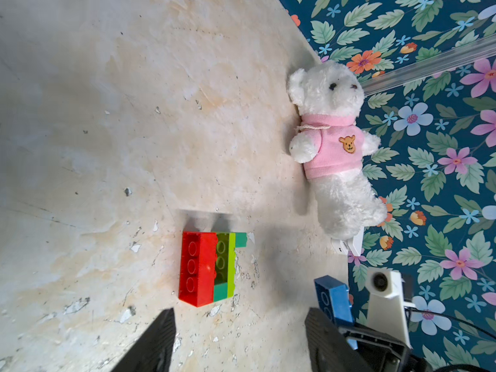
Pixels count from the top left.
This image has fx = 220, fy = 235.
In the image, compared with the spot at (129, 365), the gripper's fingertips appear higher.
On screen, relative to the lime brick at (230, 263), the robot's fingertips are lower.
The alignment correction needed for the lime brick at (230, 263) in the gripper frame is 1.5 centimetres left and 8.0 centimetres down.
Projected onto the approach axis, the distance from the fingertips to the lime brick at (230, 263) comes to 11.8 centimetres.
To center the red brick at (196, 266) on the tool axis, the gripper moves 4.6 centimetres left and 6.2 centimetres down.
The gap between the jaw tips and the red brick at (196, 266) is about 12.2 centimetres.
